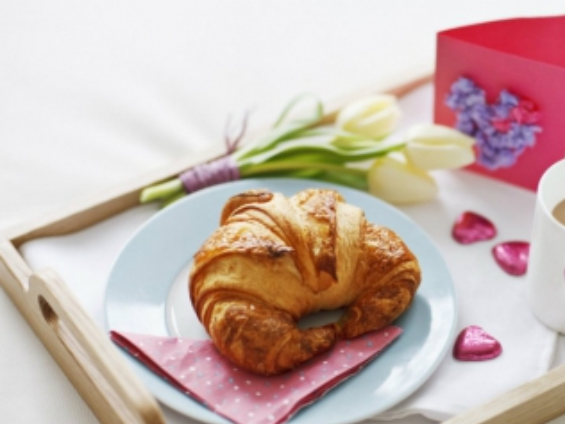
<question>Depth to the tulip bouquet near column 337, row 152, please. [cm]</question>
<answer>Seen from the camera, the tulip bouquet near column 337, row 152 lies at a depth of 120.2 centimeters.</answer>
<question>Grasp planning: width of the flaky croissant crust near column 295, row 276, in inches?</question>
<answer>The span of the flaky croissant crust near column 295, row 276 from edge to edge is 5.7 inches.</answer>
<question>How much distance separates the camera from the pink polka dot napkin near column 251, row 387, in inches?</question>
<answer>The depth of the pink polka dot napkin near column 251, row 387 is 41.1 inches.</answer>
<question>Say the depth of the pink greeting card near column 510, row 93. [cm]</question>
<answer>Measured from the camera, the pink greeting card near column 510, row 93 is 119.6 centimeters away.</answer>
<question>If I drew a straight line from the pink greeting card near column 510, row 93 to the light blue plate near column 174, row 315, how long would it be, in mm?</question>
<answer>The actual distance between the pink greeting card near column 510, row 93 and the light blue plate near column 174, row 315 is close to 290 millimeters.</answer>
